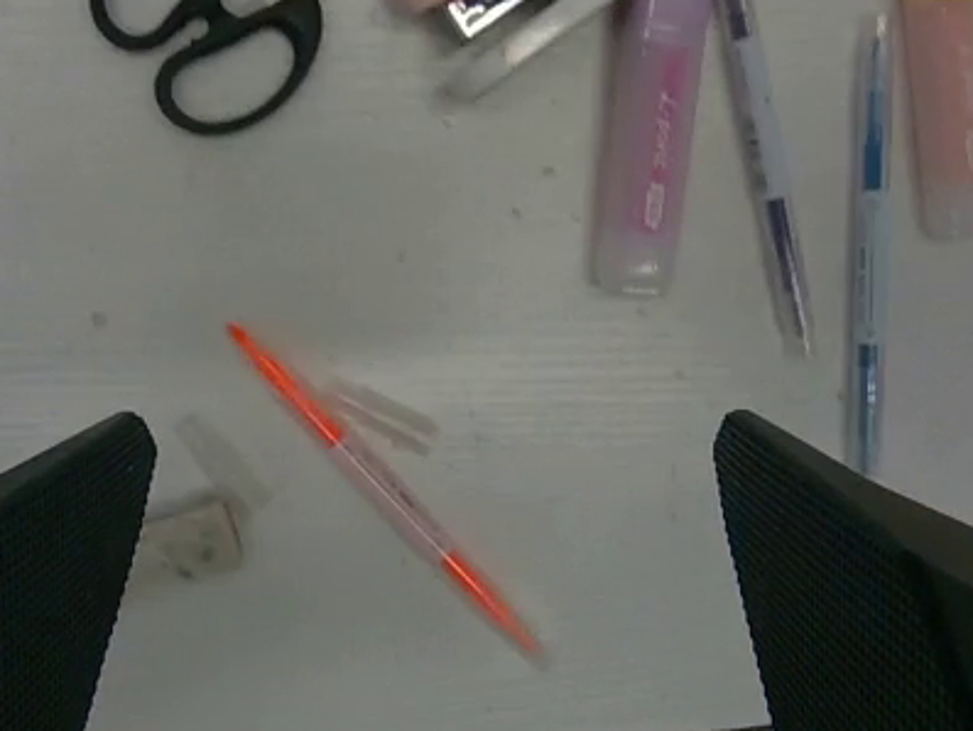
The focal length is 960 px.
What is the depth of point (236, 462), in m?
0.279
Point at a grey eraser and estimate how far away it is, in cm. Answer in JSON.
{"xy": [199, 523], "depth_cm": 27.1}
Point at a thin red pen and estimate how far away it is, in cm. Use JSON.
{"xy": [386, 491], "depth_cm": 28.7}
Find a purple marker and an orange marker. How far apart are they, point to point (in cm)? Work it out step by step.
Purple marker: at (658, 77), depth: about 27.0 cm
Orange marker: at (947, 38), depth: about 28.7 cm
Difference across the image: about 9.3 cm
Depth difference = 28.7 - 27.0 = 1.7 cm
Straight-line distance = sqrt(difference across the image^2 + depth difference^2) = sqrt(9.3^2 + 1.7^2) = 9.5 cm
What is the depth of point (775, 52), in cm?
29.0
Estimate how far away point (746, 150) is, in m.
0.293
